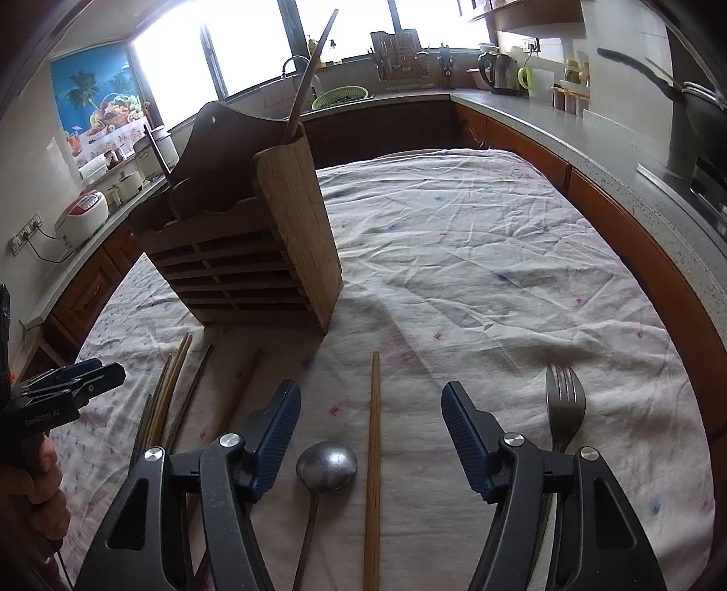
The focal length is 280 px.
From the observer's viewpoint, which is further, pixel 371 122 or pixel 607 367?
pixel 371 122

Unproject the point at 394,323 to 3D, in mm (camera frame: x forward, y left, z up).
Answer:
(204, -18, -9)

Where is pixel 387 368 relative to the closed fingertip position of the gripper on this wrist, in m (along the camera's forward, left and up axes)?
(0.052, -0.011, -0.001)

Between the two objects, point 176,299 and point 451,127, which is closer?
point 176,299

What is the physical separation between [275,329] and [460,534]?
0.20 meters

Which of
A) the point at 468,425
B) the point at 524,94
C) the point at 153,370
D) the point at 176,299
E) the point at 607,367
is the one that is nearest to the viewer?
the point at 468,425

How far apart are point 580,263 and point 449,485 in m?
0.22

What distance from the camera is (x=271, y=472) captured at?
7.5 cm

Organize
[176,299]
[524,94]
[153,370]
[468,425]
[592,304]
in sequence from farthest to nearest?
[524,94] → [176,299] → [153,370] → [592,304] → [468,425]

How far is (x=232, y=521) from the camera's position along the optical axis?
4.3cm

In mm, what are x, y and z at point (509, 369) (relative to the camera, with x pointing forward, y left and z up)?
(161, -90, -37)

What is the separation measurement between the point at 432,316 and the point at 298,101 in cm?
17.6

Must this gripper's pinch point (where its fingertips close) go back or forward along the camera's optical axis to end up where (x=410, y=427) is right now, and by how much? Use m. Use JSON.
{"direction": "forward", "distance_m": 0.023}

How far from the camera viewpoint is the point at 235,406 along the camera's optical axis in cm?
18.0

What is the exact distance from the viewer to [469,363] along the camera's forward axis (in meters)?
0.17

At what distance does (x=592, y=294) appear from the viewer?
180mm

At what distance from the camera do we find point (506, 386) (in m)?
0.15

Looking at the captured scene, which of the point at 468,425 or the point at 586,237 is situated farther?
the point at 586,237

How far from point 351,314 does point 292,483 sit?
0.13m

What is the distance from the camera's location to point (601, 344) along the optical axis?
5.92 inches

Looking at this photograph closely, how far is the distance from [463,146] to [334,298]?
107.3 centimetres

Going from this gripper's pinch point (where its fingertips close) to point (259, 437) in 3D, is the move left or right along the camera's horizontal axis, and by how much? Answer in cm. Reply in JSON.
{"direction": "left", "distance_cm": 3.5}

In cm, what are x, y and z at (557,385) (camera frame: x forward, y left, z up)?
(14.1, -11.7, -4.5)

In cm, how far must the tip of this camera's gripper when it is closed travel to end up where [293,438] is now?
7.1

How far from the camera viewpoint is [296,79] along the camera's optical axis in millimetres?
1239

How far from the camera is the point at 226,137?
0.16m

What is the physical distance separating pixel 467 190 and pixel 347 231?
16.8 centimetres
